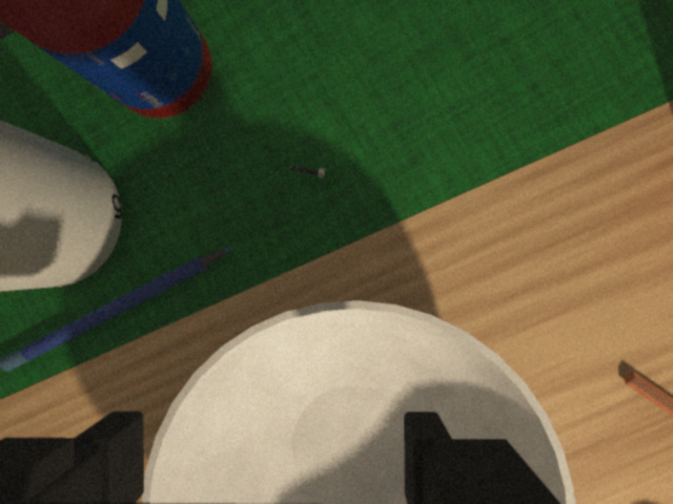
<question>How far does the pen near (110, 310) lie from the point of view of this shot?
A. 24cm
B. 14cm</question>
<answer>A</answer>
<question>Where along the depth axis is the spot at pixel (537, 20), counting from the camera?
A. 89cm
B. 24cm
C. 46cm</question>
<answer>B</answer>
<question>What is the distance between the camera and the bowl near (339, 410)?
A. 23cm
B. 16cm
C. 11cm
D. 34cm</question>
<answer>A</answer>
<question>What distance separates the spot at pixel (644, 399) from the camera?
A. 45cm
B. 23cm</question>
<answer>B</answer>
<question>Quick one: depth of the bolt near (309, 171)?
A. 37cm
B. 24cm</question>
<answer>B</answer>
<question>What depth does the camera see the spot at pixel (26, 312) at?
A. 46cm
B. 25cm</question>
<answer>B</answer>
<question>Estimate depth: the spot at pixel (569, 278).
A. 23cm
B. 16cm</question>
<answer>A</answer>
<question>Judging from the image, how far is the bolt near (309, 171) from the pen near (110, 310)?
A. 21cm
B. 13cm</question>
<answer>B</answer>
